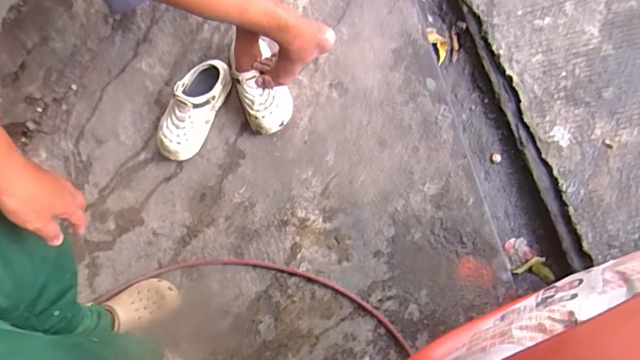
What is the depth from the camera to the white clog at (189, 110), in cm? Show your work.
Opposite edges: (216, 59), (167, 158)
Real size parallel to the image plane ≈ 30.9 cm
Size in the image = √((216 - 167)² + (158 - 59)²) = 110 px
Focal length ≈ 430 px
Distance = focal length × real size / size in the image = 430 × 30.9 / 110 = 120.8 cm
